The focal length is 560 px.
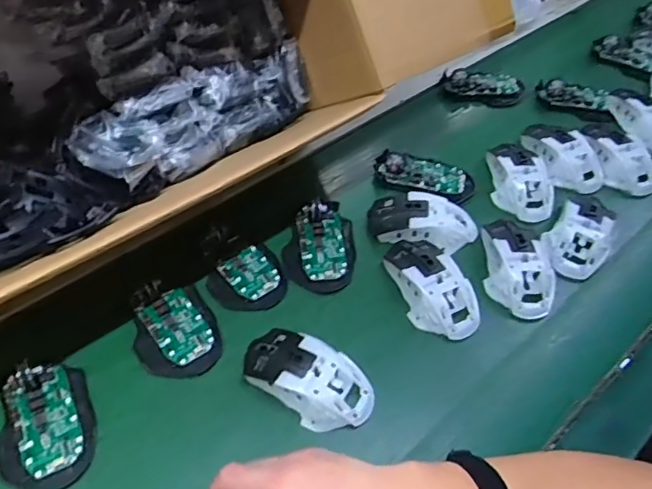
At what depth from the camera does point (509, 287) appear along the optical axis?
0.540 m

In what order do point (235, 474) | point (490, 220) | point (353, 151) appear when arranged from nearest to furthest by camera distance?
point (235, 474)
point (490, 220)
point (353, 151)

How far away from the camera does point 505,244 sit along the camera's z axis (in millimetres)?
564

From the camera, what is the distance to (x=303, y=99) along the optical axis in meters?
0.623

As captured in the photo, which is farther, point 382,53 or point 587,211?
point 382,53

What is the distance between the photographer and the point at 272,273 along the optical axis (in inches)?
21.90

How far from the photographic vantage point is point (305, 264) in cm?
56.9

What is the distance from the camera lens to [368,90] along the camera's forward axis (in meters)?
0.557

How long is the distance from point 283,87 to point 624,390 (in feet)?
1.465

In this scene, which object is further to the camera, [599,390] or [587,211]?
[587,211]

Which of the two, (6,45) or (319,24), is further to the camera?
(319,24)

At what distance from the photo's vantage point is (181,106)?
538mm

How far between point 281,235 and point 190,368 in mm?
180

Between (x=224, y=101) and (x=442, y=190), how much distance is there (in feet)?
0.862

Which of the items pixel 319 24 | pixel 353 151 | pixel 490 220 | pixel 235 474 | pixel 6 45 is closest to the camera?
pixel 235 474

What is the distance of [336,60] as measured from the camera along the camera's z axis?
573 millimetres

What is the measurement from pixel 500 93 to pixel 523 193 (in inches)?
8.13

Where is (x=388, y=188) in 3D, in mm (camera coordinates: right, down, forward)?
(72, -65, 650)

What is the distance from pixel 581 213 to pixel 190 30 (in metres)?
0.435

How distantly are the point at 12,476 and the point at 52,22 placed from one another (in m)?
0.369

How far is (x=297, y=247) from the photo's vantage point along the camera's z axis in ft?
1.923

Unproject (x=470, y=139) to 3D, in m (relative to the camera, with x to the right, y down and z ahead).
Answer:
(0.196, -0.143, 0.765)

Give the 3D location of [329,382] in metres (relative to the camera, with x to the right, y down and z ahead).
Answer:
(0.003, 0.114, 0.466)
